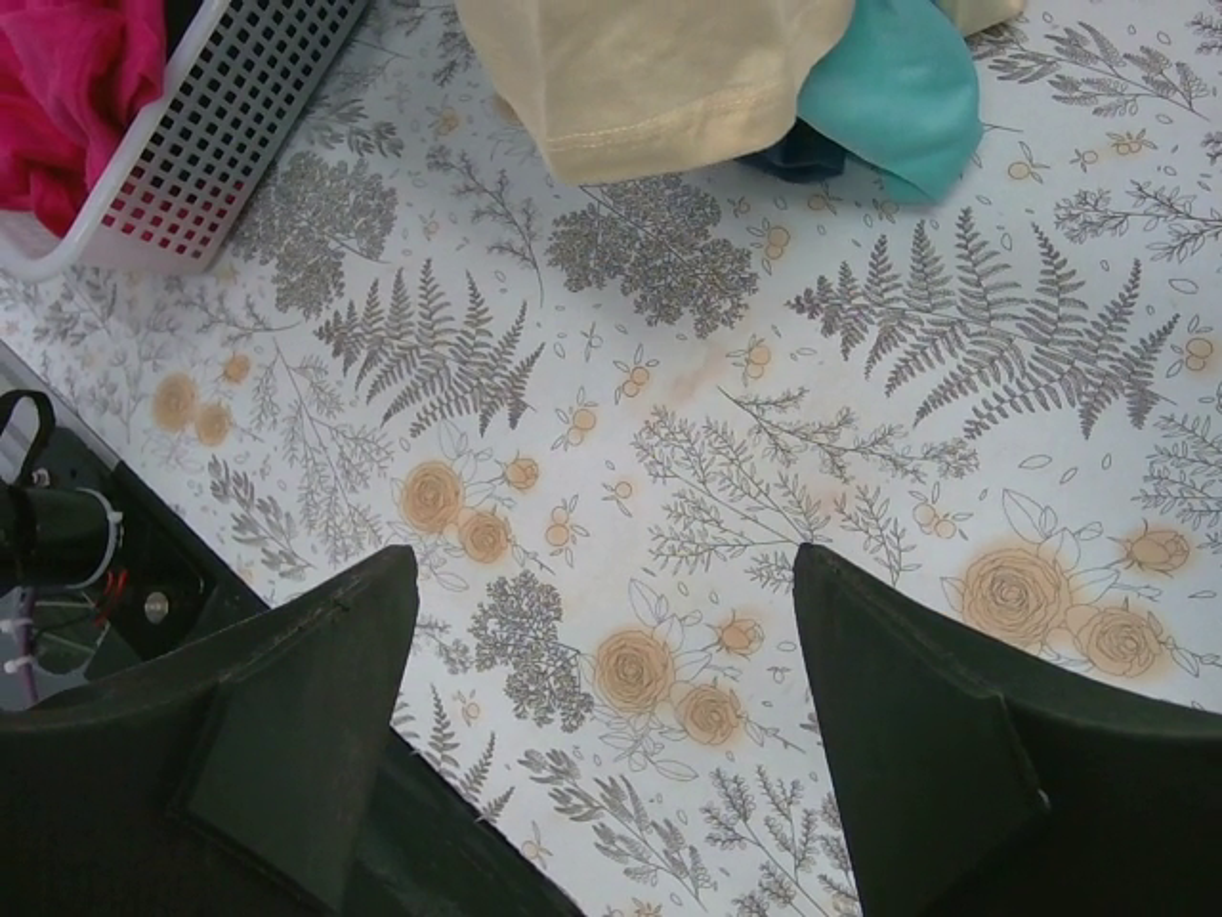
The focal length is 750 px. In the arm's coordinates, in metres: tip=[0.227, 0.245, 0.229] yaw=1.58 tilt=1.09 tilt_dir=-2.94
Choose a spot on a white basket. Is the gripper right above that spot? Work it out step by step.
White basket: at (249, 65)
Going straight down, the gripper lands at: (775, 587)
Gap right in the image ≈ -0.274 m
Gap up in the image ≈ 0.297 m
Image right, in the arm's axes = (cos(yaw), sin(yaw)) = (cos(1.58), sin(1.58)) = (-0.009, 1.000)
Image up, in the arm's axes = (-sin(yaw), cos(yaw)) = (-1.000, -0.009)
Move = gap right × image right + gap up × image up = -0.274 × (-0.009, 1.000) + 0.297 × (-1.000, -0.009) = (-0.295, -0.277) m
New position = tip + move = (0.227, 0.245) + (-0.295, -0.277) = (-0.068, -0.032) m
Length of the move = √((-0.295)² + (-0.277)²) = 0.405 m
Lined up (within 0.02 m)? 0.405 ≥ 0.02, so no
